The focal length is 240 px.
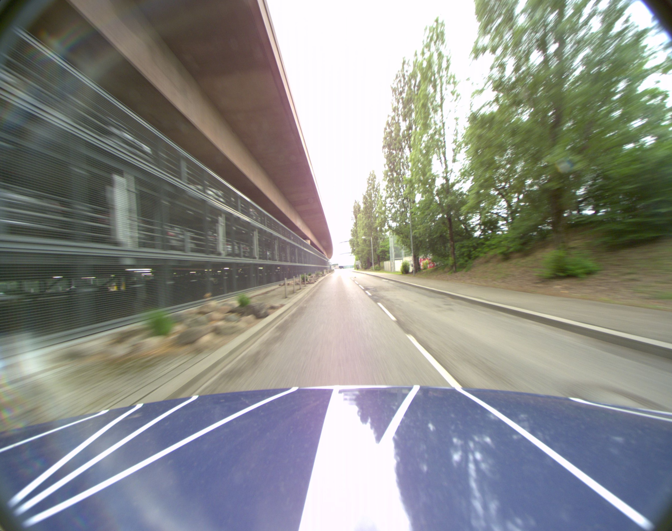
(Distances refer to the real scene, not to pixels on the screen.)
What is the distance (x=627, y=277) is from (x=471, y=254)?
13384 millimetres

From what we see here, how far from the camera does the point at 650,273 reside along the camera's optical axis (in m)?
8.20

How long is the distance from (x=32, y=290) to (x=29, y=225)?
1227mm

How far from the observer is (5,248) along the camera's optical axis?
13.0ft

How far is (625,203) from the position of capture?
11.0 metres

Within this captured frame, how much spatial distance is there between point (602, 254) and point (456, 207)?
10945 millimetres

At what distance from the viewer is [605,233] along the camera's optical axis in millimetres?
11783

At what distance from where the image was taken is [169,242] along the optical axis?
8065 millimetres

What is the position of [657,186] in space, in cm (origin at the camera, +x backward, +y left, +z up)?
(-936, -1269, 323)

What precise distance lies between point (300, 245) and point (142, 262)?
88.6 feet

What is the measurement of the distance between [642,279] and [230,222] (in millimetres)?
17039

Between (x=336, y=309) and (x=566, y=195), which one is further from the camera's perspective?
(x=566, y=195)

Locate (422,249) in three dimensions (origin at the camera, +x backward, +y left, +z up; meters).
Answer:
(-26.64, -9.62, 2.15)

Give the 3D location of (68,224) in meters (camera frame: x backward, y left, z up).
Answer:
(-4.98, 5.67, 0.92)

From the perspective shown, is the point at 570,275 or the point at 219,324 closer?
the point at 219,324

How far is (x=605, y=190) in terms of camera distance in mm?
12013

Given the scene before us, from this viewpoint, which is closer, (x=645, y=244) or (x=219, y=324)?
(x=219, y=324)

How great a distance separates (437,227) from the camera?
2398cm

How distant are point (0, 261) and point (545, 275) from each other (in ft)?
58.6

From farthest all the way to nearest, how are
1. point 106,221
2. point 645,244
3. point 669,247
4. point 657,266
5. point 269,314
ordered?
point 645,244 > point 669,247 > point 657,266 > point 269,314 > point 106,221

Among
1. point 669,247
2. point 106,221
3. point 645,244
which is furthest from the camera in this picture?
point 645,244

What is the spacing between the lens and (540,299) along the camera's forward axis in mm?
8981

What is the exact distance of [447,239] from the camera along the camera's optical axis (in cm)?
2491
